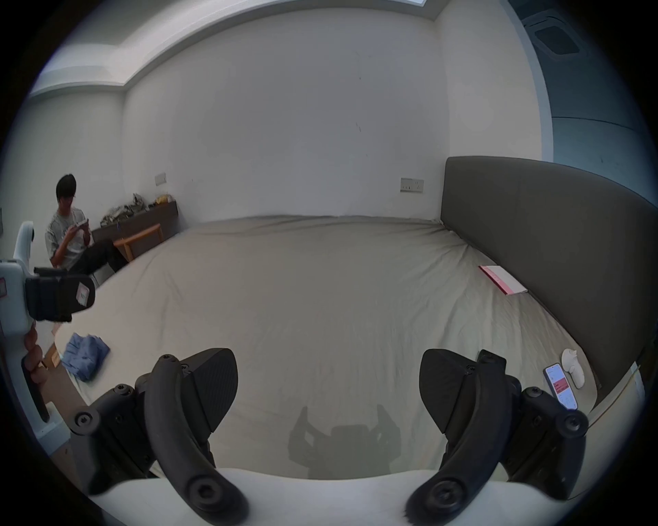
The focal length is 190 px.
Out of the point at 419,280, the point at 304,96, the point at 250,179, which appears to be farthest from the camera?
the point at 250,179

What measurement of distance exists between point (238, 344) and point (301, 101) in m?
1.43

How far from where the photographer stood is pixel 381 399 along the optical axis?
0.913 feet

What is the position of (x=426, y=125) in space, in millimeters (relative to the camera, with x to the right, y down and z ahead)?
(674, -961, 1019)

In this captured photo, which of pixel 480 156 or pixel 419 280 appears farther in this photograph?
pixel 480 156

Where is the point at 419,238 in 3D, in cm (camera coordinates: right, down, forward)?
(48.1, -13.0, 95.4)

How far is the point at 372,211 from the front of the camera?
4.385ft

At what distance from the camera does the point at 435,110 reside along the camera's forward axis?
955 mm

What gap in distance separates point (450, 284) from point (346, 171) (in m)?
0.99

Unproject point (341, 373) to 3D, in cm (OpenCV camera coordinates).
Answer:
(2.3, 20.9, 33.3)

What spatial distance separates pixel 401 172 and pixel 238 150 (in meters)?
1.18

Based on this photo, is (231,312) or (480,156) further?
(480,156)

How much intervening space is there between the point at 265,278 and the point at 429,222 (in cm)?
115.8

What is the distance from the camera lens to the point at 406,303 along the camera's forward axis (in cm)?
51.1

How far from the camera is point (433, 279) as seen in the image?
607 mm

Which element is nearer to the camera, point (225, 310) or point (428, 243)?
point (225, 310)

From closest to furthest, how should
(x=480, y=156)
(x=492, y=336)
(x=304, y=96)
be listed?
(x=492, y=336) < (x=480, y=156) < (x=304, y=96)

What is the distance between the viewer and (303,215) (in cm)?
138.0

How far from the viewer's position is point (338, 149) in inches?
45.73

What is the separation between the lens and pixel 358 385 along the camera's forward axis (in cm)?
30.7

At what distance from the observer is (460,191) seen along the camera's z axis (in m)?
0.97

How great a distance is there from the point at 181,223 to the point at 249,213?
77.4cm

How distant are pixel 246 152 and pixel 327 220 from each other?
79.0 cm
